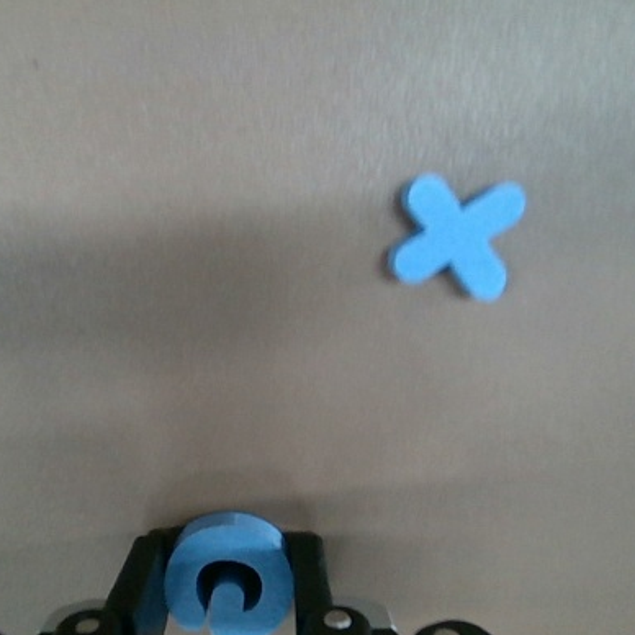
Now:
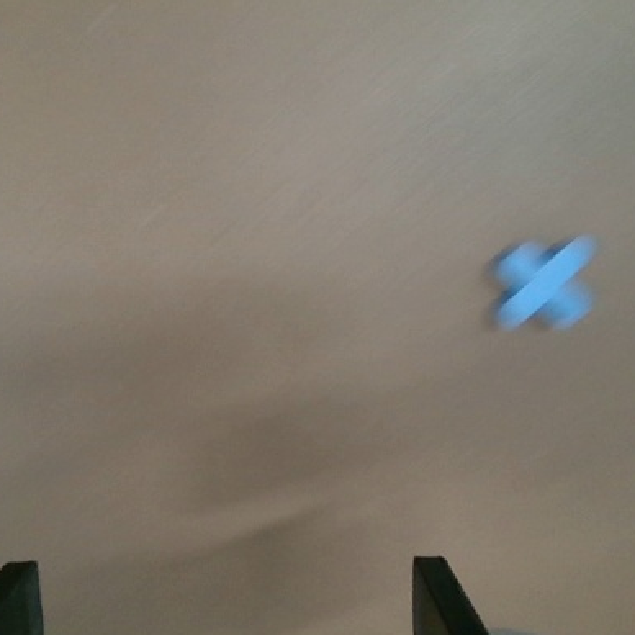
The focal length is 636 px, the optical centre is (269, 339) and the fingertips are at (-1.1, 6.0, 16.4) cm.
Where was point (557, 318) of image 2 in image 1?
[468, 281]
